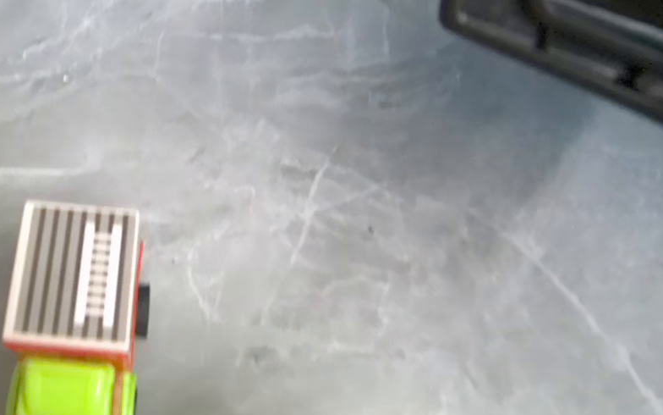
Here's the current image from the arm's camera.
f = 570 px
distance camera the point at (x=295, y=80)
(in centimetres) No need to be exact. Reply in plain English.
Answer:
Roughly 19 cm.
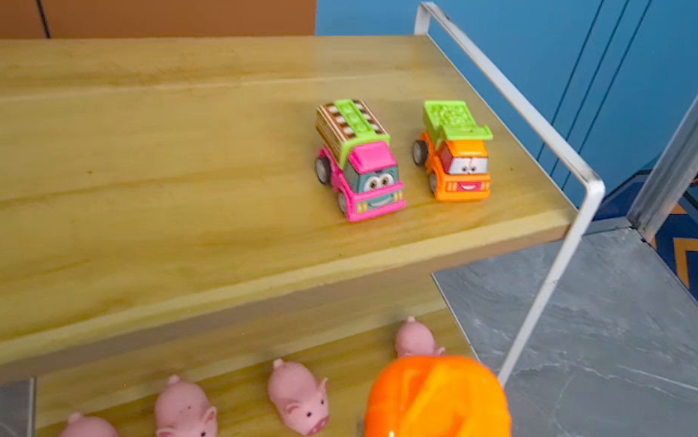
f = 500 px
distance camera the point at (x=130, y=274)
(in centimetres) No need to be exact. Reply in plain English.
Answer:
Roughly 21 cm.
